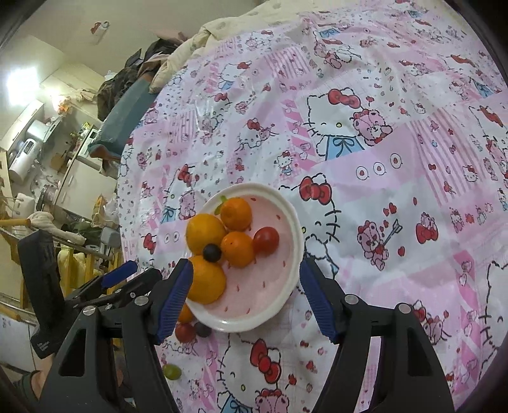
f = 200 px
- how far away is the red tomato near (265, 241) from the small orange near (235, 210)
1) 6.1 cm
2) 4.2 cm
- 1
- How wide is the red tomato near (265, 241) where the fingers would close on it?
1) 4.8 cm
2) 7.7 cm
3) 3.0 cm
4) 1.9 cm
- 3
- How far into the scene is the red tomato near (265, 241), counting from the camera?
1) 34.2 cm
2) 52.7 cm
3) 22.2 cm
4) 14.4 cm
- 3
- Where along the depth axis is the small orange near (235, 210), counting from the camera?
1) 193.3 cm
2) 50.2 cm
3) 25.6 cm
4) 98.5 cm
- 3
